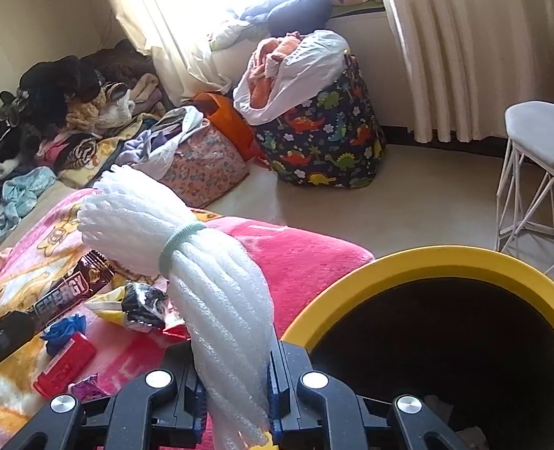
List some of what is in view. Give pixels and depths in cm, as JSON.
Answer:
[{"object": "yellow-rimmed black bin", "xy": [492, 265], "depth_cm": 22.1}]

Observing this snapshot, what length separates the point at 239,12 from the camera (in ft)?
5.209

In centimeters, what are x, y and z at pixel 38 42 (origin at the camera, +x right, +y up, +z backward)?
(-181.4, 152.3, -160.4)

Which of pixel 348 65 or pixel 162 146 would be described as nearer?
pixel 348 65

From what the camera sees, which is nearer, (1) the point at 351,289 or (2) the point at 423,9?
(1) the point at 351,289

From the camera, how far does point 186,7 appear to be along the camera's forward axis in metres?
1.377

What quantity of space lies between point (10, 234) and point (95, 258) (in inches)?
47.56

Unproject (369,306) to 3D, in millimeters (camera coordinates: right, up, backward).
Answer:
(80, -68, -252)

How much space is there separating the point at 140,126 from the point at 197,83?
417 millimetres

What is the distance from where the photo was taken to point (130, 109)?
5.129 feet

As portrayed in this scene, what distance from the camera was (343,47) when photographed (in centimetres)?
100.3

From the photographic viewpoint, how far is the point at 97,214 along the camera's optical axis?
10.9 cm

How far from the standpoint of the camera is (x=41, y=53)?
1.658m

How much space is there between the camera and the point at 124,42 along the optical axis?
1.666 meters

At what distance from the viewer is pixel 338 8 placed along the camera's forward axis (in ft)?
3.577

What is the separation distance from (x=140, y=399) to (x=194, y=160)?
1414 mm

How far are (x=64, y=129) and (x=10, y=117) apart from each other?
40.2 cm
